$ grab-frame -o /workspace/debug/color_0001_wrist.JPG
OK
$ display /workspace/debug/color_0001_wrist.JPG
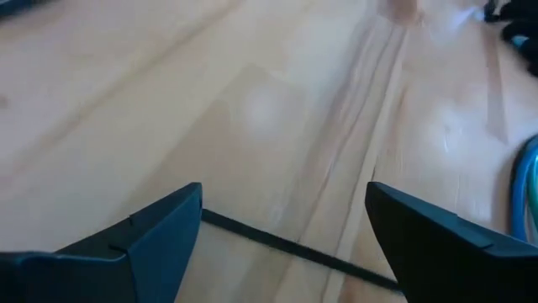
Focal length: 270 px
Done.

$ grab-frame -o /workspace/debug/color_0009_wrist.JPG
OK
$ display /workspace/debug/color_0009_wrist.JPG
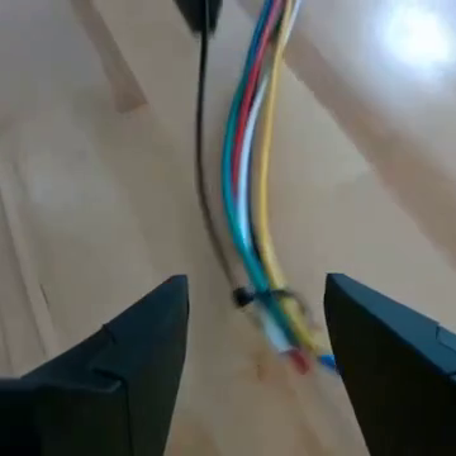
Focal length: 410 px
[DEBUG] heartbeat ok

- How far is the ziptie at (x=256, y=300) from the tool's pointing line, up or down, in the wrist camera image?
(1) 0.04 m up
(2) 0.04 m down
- (2)
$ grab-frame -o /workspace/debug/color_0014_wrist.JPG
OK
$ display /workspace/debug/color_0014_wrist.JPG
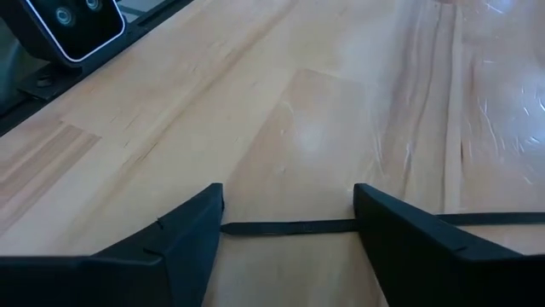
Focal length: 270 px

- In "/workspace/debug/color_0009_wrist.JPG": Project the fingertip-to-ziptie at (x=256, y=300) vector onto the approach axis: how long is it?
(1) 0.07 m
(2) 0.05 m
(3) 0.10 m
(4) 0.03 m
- (1)
